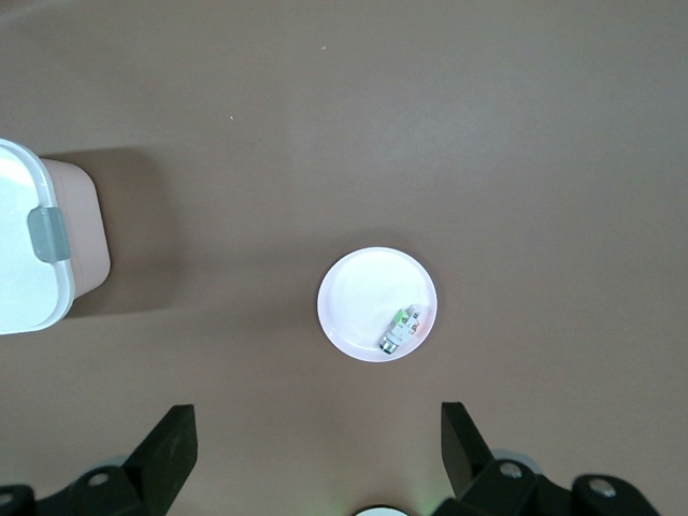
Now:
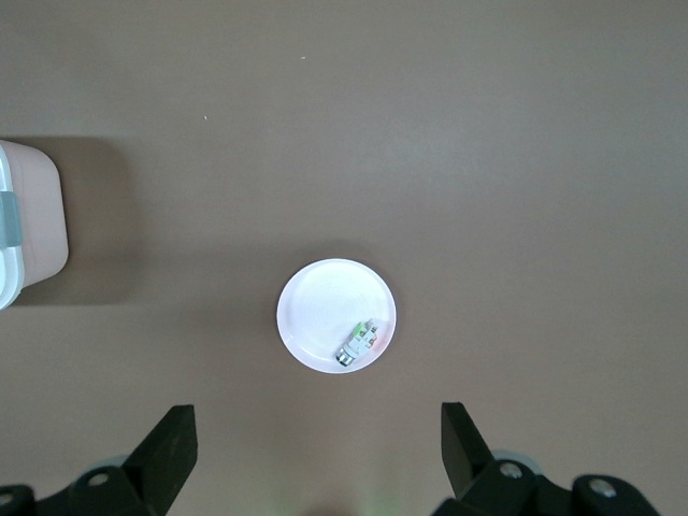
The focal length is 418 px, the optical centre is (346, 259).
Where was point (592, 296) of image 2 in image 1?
[638, 264]
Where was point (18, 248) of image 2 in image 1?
[67, 262]
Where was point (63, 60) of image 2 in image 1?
[90, 75]
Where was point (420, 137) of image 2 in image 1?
[449, 116]
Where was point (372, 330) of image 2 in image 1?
[414, 316]
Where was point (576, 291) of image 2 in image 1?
[621, 261]
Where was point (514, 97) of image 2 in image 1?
[543, 66]
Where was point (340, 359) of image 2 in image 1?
[384, 347]
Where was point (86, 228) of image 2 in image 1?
[125, 237]
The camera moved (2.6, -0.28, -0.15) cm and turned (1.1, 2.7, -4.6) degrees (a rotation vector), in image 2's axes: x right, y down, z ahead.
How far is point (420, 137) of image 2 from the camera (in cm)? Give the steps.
In image 1: (449, 116)
Lens distortion: small
Corrected for the turn = (449, 116) rotated by (-1.1, -2.7, 4.6) degrees = (438, 134)
Shift in x = 438 - 420 = 18 px
Pixels from centre = 438 - 346 = 92 px
Depth = (focal length × move right - pixels from centre × move ahead) / shift = (418 × 2.6 - 92 × (-0.15)) / 18 = (1086.8 - (-13.8)) / 18 = 1100.6 / 18 = 61.1 cm
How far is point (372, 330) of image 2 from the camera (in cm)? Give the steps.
In image 1: (414, 316)
Lens distortion: small
Corrected for the turn = (414, 316) rotated by (-1.1, -2.7, 4.6) degrees = (389, 328)
Shift in x = 389 - 372 = 17 px
Pixels from centre = 389 - 346 = 43 px
Depth = (focal length × move right - pixels from centre × move ahead) / shift = (418 × 2.6 - 43 × (-0.15)) / 17 = (1086.8 - (-6.45)) / 17 = 1093.25 / 17 = 64.3 cm
